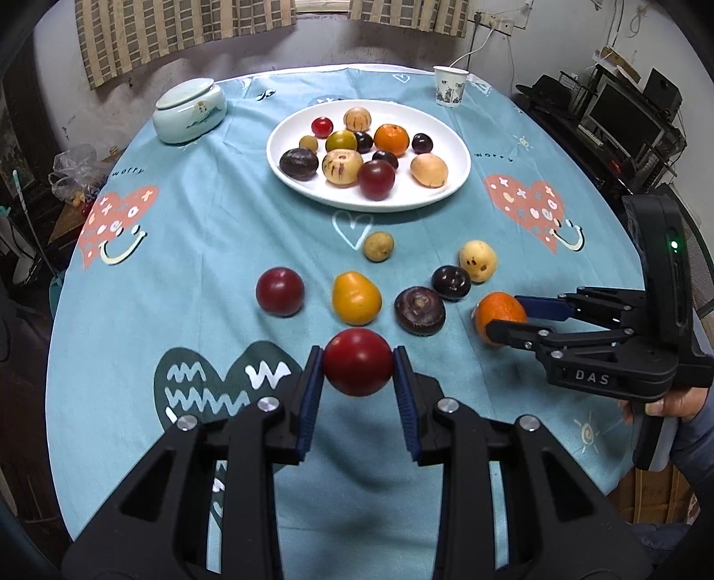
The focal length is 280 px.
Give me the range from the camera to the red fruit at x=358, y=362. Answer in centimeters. About 11.0 cm
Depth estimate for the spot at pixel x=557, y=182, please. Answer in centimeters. About 35.2 cm
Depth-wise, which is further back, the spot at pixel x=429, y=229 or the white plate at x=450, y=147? The white plate at x=450, y=147
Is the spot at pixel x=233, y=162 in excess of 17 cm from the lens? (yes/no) Yes
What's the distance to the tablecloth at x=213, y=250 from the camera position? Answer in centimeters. About 24.3 cm
